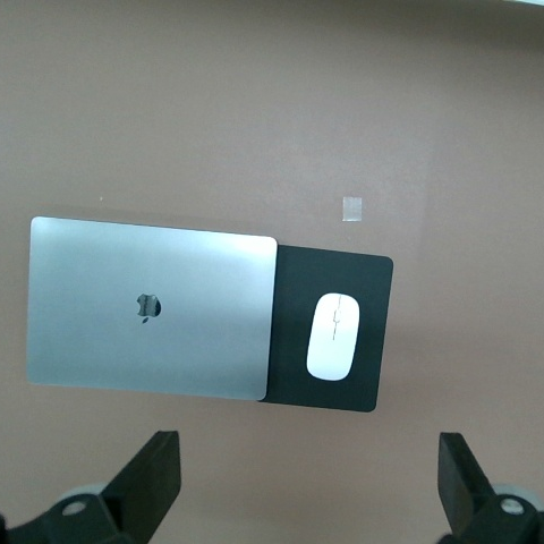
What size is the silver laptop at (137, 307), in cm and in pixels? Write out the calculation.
Actual size ≈ 30.5 cm
Edge pixels: (28, 299), (271, 317)
Size in pixels = sqrt((271 - 28)^2 + (317 - 299)^2) = 244 px
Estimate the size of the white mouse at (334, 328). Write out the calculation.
Actual size ≈ 11.4 cm
Edge pixels: (326, 380), (340, 294)
Size in pixels = sqrt((340 - 326)^2 + (380 - 294)^2) = 87 px
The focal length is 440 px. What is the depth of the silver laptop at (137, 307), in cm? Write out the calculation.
Distance = focal length * actual size / size in pixels = 440 * 30.5 / 244 = 55.0 cm
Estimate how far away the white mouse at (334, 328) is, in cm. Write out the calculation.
Distance = focal length * actual size / size in pixels = 440 * 11.4 / 87 = 57.7 cm
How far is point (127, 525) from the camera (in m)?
0.115
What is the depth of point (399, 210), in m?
0.559
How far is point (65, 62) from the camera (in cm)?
52.9
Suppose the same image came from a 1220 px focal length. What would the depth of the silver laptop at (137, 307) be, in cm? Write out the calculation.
Distance = focal length * actual size / size in pixels = 1220 * 30.5 / 244 = 152.5 cm
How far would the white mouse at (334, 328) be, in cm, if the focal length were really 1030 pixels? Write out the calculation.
Distance = focal length * actual size / size in pixels = 1030 * 11.4 / 87 = 135.0 cm
